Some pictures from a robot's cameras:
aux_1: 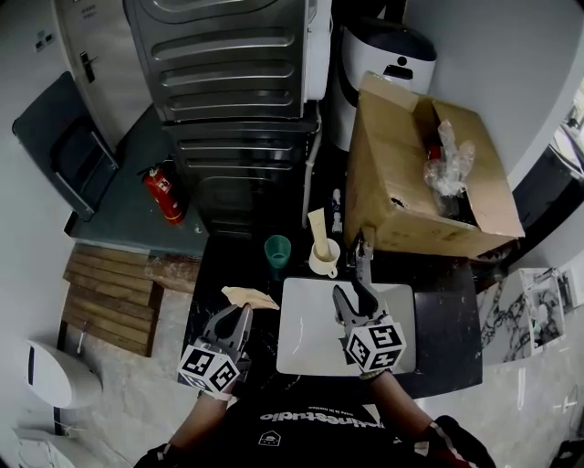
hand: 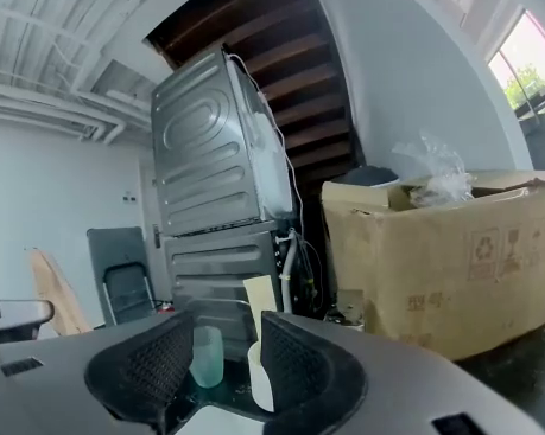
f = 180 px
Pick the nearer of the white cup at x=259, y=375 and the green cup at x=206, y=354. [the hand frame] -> The white cup, I think.
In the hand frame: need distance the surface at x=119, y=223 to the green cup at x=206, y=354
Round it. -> It's about 7 feet.
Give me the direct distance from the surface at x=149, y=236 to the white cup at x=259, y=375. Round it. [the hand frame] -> Roughly 8 feet.
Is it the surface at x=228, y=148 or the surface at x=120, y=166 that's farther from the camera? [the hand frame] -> Looks like the surface at x=120, y=166.
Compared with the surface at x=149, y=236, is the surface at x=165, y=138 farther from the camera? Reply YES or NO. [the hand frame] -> NO.
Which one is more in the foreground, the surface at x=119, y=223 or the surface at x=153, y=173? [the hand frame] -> The surface at x=119, y=223 is closest.
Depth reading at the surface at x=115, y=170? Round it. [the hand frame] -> Looks like 5 feet.
